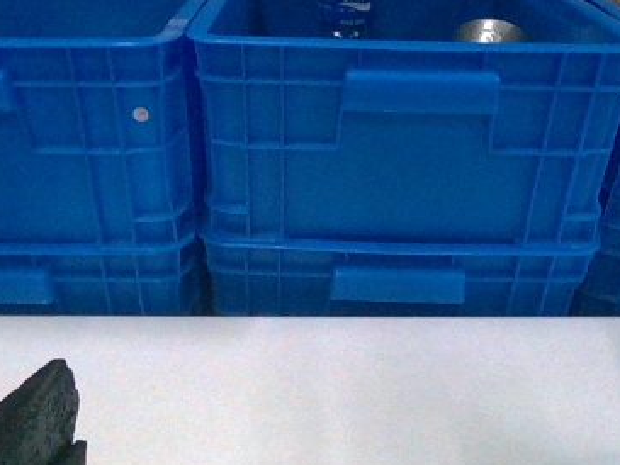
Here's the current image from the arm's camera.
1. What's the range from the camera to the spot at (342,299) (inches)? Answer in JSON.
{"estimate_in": 21.2}
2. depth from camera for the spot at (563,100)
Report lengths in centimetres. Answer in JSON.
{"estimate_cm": 47.5}
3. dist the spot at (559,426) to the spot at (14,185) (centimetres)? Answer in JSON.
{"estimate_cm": 40.7}
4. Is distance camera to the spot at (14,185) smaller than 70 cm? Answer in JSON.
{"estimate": true}
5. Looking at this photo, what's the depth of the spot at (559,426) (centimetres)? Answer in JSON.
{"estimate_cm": 44.4}
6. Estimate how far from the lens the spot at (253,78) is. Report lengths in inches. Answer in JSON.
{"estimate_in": 18.3}
